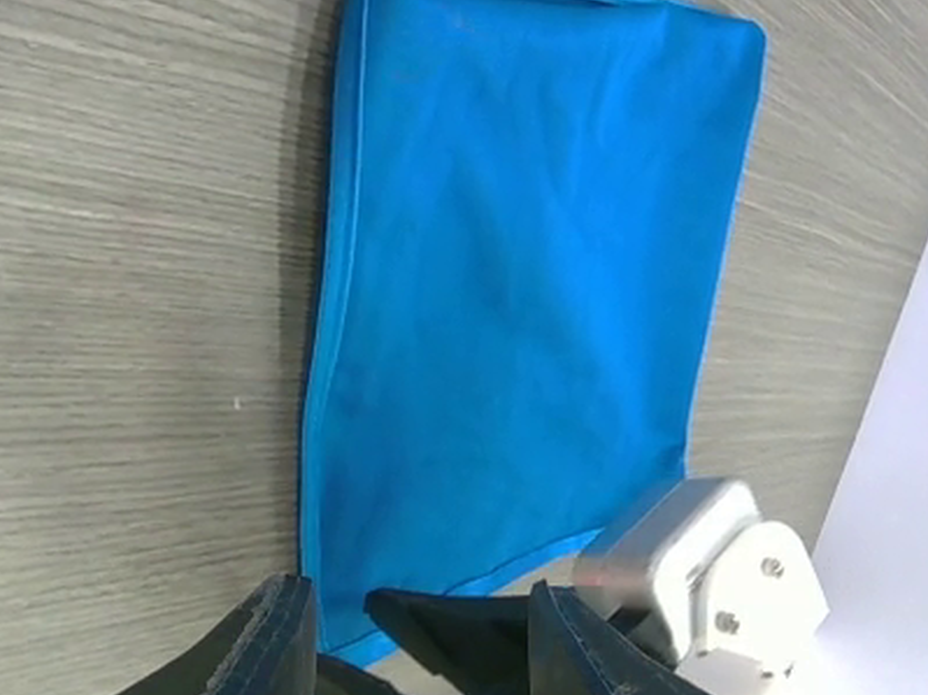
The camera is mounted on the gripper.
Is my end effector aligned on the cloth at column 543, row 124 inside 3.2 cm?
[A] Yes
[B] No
[B] No
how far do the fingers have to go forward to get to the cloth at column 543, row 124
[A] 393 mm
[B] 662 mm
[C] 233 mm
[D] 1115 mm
[C] 233 mm
